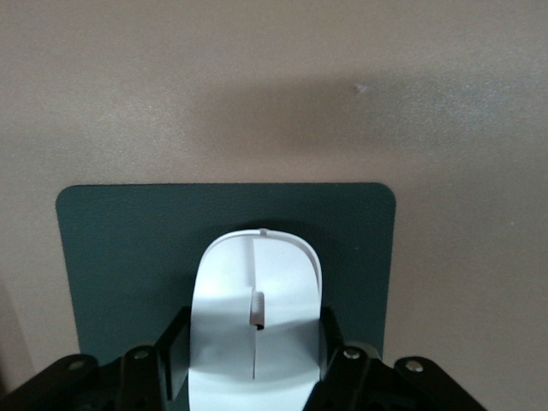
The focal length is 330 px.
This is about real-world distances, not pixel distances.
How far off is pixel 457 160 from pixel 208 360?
139 millimetres

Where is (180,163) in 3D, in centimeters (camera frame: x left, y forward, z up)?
(4.3, 14.7, 2.0)

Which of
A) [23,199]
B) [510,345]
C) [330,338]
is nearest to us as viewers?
[330,338]

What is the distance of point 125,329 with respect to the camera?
0.166 m

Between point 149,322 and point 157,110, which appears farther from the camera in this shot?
point 149,322

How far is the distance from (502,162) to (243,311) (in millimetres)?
133

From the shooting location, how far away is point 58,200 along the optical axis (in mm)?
150

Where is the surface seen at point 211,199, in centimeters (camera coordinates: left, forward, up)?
(3.0, 15.0, 0.4)

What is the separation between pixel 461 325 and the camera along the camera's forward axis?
170 millimetres

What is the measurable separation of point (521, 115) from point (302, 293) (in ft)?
0.407

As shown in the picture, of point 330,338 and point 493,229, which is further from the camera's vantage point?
point 493,229

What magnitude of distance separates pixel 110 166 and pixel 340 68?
10.9 cm

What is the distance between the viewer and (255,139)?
0.146m

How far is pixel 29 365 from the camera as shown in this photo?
170mm

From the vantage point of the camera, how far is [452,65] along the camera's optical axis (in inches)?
5.52

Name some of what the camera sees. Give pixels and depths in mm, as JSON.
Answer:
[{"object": "white mouse", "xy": [257, 274], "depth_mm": 133}]

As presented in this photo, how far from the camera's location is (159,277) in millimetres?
159

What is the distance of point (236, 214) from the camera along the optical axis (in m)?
0.152
